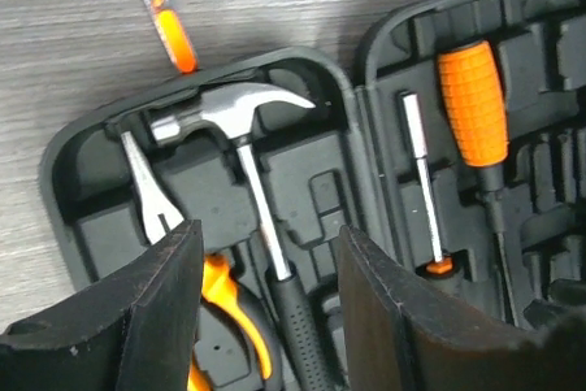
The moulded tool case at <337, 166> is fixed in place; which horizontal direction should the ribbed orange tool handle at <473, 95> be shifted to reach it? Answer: left
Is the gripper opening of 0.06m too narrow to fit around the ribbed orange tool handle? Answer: no
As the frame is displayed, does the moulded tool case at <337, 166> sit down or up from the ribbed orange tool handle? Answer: down
